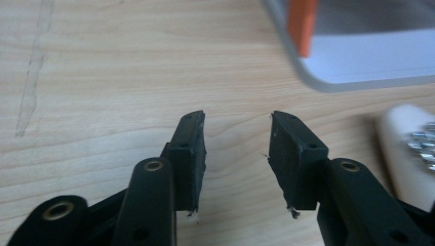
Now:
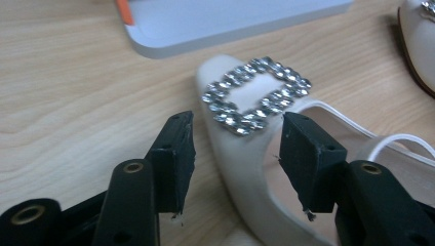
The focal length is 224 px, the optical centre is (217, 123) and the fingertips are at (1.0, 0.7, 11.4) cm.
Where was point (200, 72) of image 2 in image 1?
[391, 116]
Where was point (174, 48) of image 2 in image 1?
[343, 86]
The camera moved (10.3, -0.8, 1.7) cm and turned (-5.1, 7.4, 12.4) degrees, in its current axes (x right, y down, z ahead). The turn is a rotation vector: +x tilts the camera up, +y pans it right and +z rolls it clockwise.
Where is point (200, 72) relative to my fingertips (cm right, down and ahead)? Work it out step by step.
Match in image 1: (391, 116)
Lens distortion: small
Without the rotation = (391, 116) rotated by (5.1, -7.4, -12.4) degrees = (344, 66)
Shift in x = 344 - 200 = 144 px
Pixels from centre = 344 - 217 = 127 px
Depth = (focal length * move right - pixels from centre * move ahead) / shift = (224 * 10.3 - 127 * 1.7) / 144 = (2307.2 - 215.9) / 144 = 2091.3 / 144 = 14.5 cm
Right of the camera = (x - centre x) * depth / focal length = (200 - 217) * 14.5 / 224 = -1.1 cm
Down from the camera = (y - centre y) * depth / focal length = (72 - 123) * 14.5 / 224 = -3.3 cm
From the fingertips = (right, down, depth) - fingertips = (-1.1, -3.3, 14.5) - (1.0, 0.7, 11.4) = (-2.1, -4.0, 3.1) cm
Between the fingers? no
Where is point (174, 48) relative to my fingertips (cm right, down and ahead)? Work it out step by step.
Match in image 1: (343, 86)
Lens distortion: small
Without the rotation = (343, 86) rotated by (5.1, -7.4, -12.4) degrees = (298, 46)
Shift in x = 298 - 174 = 124 px
Pixels from centre = 298 - 217 = 81 px
Depth = (focal length * move right - pixels from centre * move ahead) / shift = (224 * 10.3 - 81 * 1.7) / 124 = (2307.2 - 137.7) / 124 = 2169.5 / 124 = 17.5 cm
Right of the camera = (x - centre x) * depth / focal length = (174 - 217) * 17.5 / 224 = -3.4 cm
Down from the camera = (y - centre y) * depth / focal length = (48 - 123) * 17.5 / 224 = -5.9 cm
From the fingertips = (right, down, depth) - fingertips = (-3.4, -5.9, 17.5) - (1.0, 0.7, 11.4) = (-4.4, -6.6, 6.1) cm
Between the fingers? no
